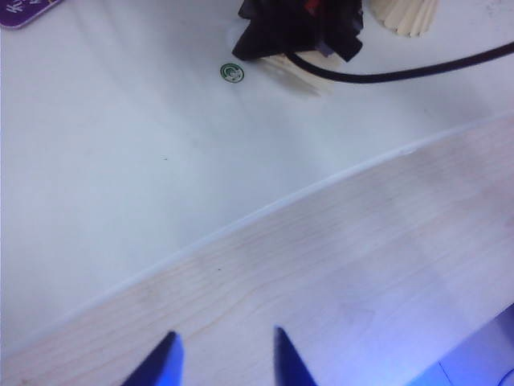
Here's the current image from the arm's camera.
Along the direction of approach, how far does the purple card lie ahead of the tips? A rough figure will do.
Looks like 200 mm.

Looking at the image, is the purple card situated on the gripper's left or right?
Hmm, left.

